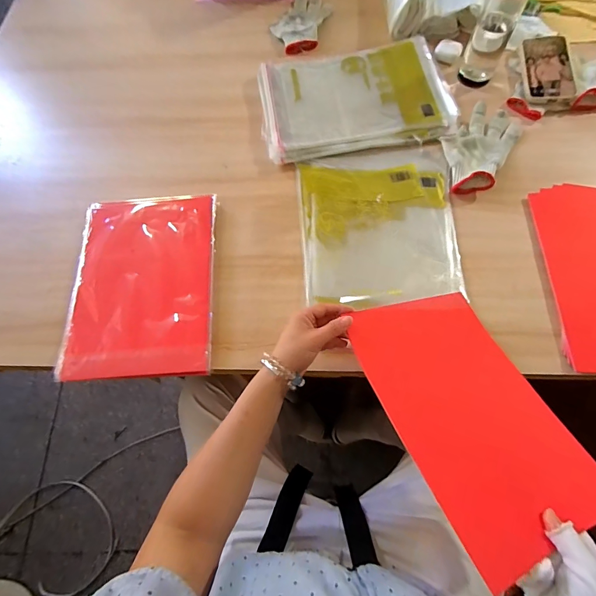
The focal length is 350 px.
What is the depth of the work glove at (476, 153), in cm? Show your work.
Edge pixels: (501, 110), (455, 194)
Physical size across the view ~ 16.6 cm
Size in the image = sqrt((501 - 455)**2 + (194 - 110)**2) = 96 px
Depth = focal length * physical size / size in the image = 350 * 16.6 / 96 = 60.5 cm
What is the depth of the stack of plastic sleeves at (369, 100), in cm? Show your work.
Edge pixels: (263, 118), (447, 86)
Physical size across the view ~ 35.8 cm
Size in the image = sqrt((447 - 263)**2 + (118 - 86)**2) = 187 px
Depth = focal length * physical size / size in the image = 350 * 35.8 / 187 = 67.0 cm
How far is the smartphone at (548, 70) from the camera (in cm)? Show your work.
Edge pixels: (548, 35), (548, 104)
Physical size across the view ~ 12.9 cm
Size in the image = 104 - 35 = 69 px
Depth = focal length * physical size / size in the image = 350 * 12.9 / 69 = 65.4 cm
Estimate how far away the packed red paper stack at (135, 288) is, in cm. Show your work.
Edge pixels: (138, 199), (137, 377)
Physical size across the view ~ 27.7 cm
Size in the image = sqrt((138 - 137)**2 + (377 - 199)**2) = 178 px
Depth = focal length * physical size / size in the image = 350 * 27.7 / 178 = 54.5 cm
